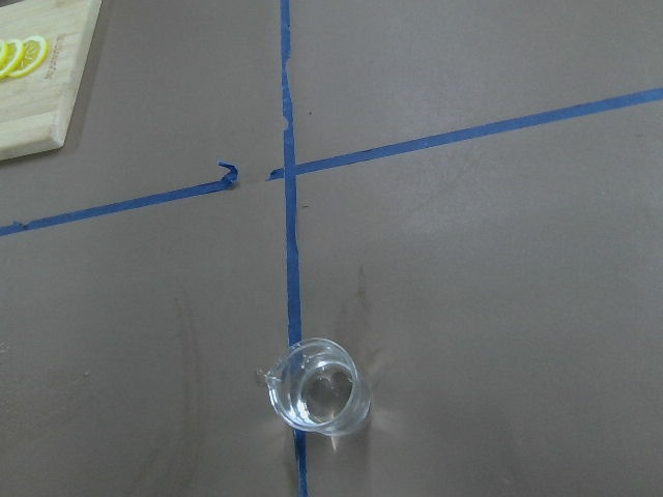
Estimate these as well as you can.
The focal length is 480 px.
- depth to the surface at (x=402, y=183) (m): 0.37
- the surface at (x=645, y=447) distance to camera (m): 0.27
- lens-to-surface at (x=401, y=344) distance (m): 0.32
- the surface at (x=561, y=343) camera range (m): 0.30
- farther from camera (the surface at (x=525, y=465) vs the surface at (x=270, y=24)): surface at (x=270, y=24)
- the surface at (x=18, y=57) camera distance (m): 0.53
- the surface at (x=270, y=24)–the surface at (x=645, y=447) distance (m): 0.47
